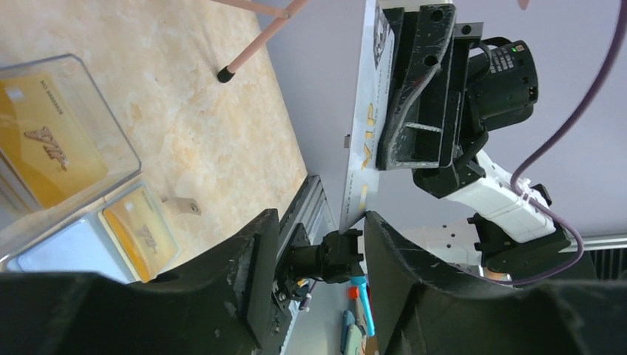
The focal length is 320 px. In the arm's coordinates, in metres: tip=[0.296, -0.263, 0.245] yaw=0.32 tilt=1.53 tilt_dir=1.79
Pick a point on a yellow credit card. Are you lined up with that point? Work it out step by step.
Yellow credit card: at (134, 218)
Where the gripper would land if lowered straight down: (18, 275)
Gap right in the image ≈ 0.069 m
Gap up in the image ≈ 0.078 m
Image right, in the arm's axes = (cos(yaw), sin(yaw)) = (cos(0.32), sin(0.32)) = (0.949, 0.315)
Image up, in the arm's axes = (-sin(yaw), cos(yaw)) = (-0.315, 0.949)
Move = gap right × image right + gap up × image up = 0.069 × (0.949, 0.315) + 0.078 × (-0.315, 0.949) = (0.041, 0.096) m
New position = tip + move = (0.296, -0.263) + (0.041, 0.096) = (0.337, -0.167) m
Length of the move = √(0.041² + 0.096²) = 0.104 m
Lined up (within 0.02 m)? 0.104 ≥ 0.02, so no
